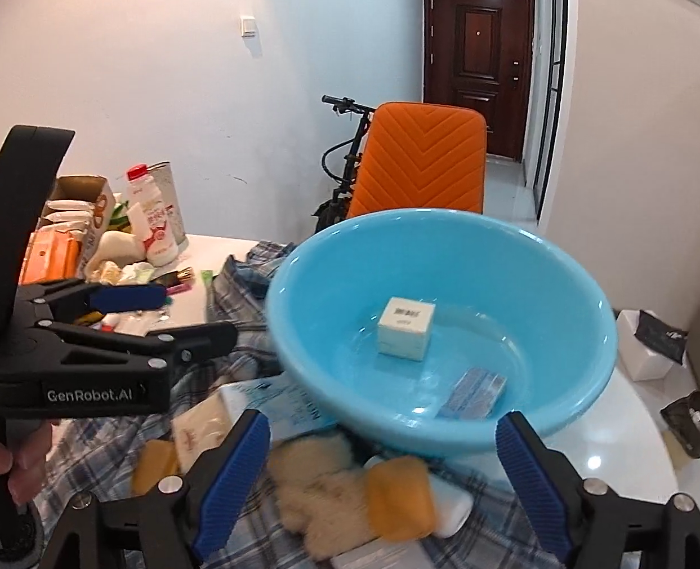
1. How much distance separates the camera from the orange sponge-like block at 399,501? Reply in plain English. If it isn't there, say 'NOT_FOUND'.
Roughly 19.8 centimeters from the viewpoint.
2. Estimate depth: the point at 392,369. Reply in plain English.
The point at 392,369 sits about 36.1 centimeters away.
3. Compute the depth of the blue foil packet in camera coordinates. Reply in plain English. If it isn't there, say 'NOT_FOUND'.
Looks like 30.1 centimeters.
4. From this vantage point, how far off is the point at 190,98? Reply in plain English.
About 102.3 centimeters from the camera.
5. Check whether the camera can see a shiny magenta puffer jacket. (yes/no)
no
6. Say whether the white cardboard box at 407,328 is located less than 17 centimeters from the camera that shot this. (yes/no)
If it isn't there, say 'NOT_FOUND'.
no
